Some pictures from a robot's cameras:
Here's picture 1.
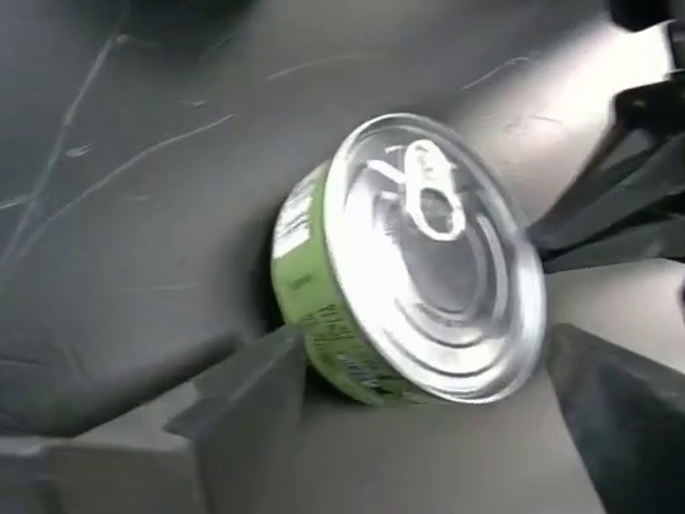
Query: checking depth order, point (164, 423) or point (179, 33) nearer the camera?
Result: point (164, 423)
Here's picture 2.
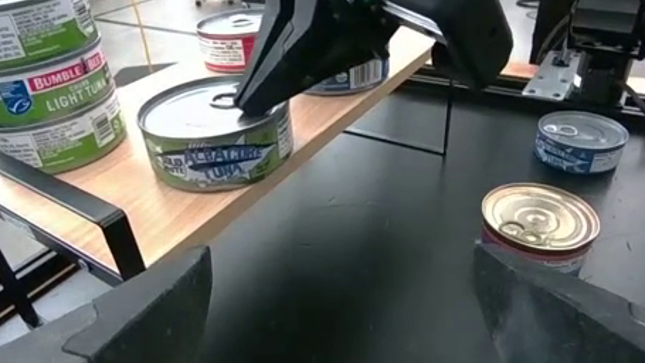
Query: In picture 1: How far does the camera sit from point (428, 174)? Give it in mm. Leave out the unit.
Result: 143
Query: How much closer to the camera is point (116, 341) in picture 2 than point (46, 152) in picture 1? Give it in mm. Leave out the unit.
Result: 56
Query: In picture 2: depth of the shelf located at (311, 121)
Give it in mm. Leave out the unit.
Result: 306
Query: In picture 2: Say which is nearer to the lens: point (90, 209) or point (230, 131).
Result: point (90, 209)
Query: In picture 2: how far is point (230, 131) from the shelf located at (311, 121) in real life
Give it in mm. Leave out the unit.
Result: 86
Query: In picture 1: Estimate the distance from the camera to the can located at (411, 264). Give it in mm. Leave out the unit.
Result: 128
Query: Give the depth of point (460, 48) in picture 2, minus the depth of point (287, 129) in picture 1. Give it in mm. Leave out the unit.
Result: 28
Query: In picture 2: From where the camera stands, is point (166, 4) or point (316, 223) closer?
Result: point (316, 223)
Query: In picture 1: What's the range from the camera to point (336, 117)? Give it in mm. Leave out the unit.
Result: 169
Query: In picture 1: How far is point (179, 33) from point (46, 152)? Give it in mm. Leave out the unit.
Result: 54
